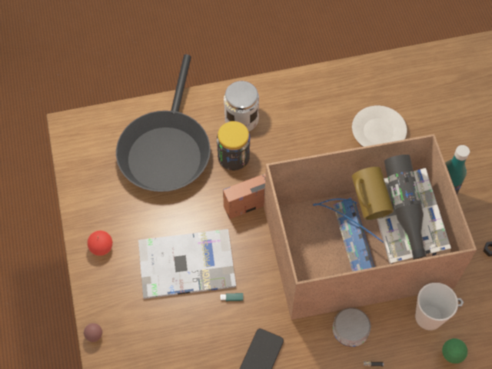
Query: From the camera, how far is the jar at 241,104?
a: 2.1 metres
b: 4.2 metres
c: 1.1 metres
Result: a
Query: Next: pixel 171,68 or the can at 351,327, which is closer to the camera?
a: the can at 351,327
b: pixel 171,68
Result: a
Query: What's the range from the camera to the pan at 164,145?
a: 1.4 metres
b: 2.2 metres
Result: b
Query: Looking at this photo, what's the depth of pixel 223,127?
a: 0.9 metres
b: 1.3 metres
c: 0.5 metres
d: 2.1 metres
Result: d
